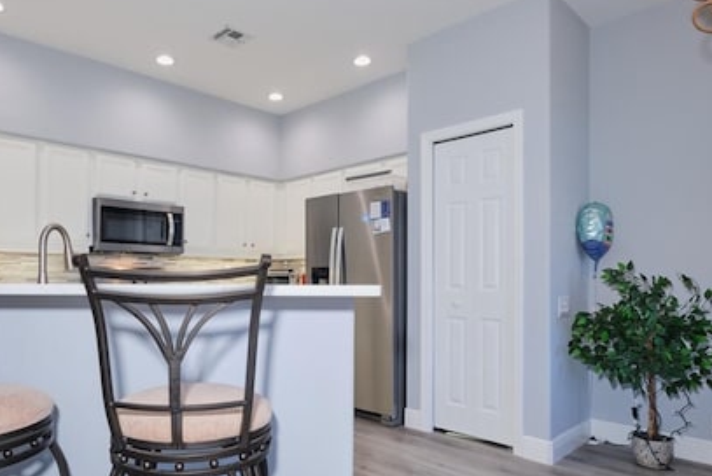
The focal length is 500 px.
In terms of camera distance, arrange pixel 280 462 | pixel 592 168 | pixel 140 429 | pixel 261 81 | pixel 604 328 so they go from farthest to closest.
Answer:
pixel 261 81 → pixel 592 168 → pixel 604 328 → pixel 280 462 → pixel 140 429

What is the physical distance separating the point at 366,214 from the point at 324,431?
8.42 ft

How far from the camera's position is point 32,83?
3.77 m

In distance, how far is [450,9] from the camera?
3.53 meters

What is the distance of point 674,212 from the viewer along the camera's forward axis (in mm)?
3439

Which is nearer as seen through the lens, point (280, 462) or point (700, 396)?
point (280, 462)

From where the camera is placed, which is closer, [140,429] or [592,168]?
[140,429]

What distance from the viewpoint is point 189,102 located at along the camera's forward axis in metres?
4.83

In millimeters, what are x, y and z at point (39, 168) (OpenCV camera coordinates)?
(-2516, -545, 3750)

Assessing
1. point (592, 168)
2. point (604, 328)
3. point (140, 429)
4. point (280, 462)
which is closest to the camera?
point (140, 429)

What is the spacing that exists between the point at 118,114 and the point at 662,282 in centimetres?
424

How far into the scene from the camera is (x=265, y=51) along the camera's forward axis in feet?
13.5

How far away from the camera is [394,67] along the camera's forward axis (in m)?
4.51

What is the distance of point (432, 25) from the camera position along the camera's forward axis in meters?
3.73

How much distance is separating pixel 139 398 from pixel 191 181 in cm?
382

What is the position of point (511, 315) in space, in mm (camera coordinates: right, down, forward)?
(984, 516, 3329)

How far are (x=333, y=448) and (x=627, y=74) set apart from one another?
10.8ft

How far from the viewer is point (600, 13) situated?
12.0 feet

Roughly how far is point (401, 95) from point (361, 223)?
1305 mm

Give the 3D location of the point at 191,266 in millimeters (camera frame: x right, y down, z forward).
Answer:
(-1629, 290, 4739)

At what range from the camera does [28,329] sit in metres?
1.53

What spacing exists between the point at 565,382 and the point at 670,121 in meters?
1.79

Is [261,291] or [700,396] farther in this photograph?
[700,396]
